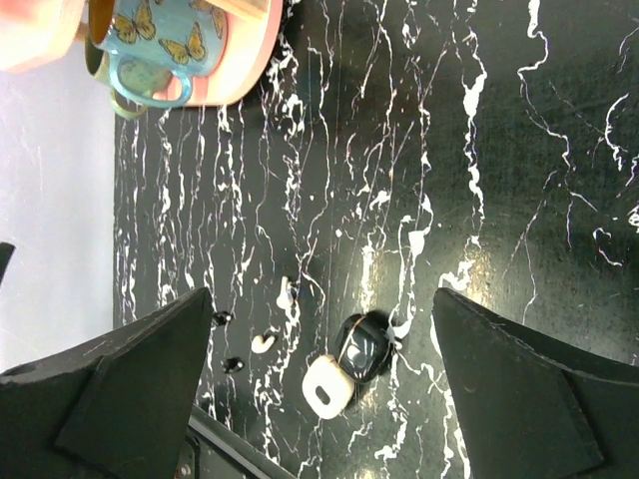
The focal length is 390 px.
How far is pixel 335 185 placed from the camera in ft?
1.171

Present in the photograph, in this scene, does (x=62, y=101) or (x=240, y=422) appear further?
(x=62, y=101)

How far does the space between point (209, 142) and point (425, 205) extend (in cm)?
33.2

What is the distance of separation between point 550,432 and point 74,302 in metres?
0.886

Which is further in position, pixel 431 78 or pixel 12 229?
pixel 12 229

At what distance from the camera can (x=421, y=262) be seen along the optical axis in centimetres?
29.6

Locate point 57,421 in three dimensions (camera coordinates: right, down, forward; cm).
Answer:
(-4.4, 3.0, 6.4)

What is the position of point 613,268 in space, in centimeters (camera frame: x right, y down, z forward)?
(16.0, 1.4, 21.3)

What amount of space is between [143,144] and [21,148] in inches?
9.22

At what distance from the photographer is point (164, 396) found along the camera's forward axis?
0.106 metres

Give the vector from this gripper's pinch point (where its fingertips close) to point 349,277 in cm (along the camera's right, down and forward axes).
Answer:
(2.5, 1.1, 19.8)

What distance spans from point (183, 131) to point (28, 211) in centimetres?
38.1

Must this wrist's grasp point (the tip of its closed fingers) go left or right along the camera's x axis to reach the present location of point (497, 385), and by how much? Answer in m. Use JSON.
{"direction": "right", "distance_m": 0.043}

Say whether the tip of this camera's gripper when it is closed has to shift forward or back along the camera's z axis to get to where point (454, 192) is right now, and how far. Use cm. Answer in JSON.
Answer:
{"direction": "forward", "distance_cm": 12.8}

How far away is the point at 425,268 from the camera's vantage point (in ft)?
0.966

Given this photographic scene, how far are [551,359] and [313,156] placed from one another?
0.323 meters

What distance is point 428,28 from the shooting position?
0.948 ft

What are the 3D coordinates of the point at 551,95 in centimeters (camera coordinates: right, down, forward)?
(13.8, -9.0, 23.3)

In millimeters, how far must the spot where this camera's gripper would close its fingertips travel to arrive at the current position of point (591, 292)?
171

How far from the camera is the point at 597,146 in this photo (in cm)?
21.8

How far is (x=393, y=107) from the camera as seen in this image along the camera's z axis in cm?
31.2

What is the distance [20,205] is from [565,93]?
83.4 centimetres

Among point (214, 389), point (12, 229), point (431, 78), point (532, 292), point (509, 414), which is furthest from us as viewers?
point (12, 229)

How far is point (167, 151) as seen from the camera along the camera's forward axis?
59.8cm

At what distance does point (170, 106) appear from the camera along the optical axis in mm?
429

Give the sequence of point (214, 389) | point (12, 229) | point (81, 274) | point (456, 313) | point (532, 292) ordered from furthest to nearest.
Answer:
point (81, 274)
point (12, 229)
point (214, 389)
point (532, 292)
point (456, 313)

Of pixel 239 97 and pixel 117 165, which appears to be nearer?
pixel 239 97
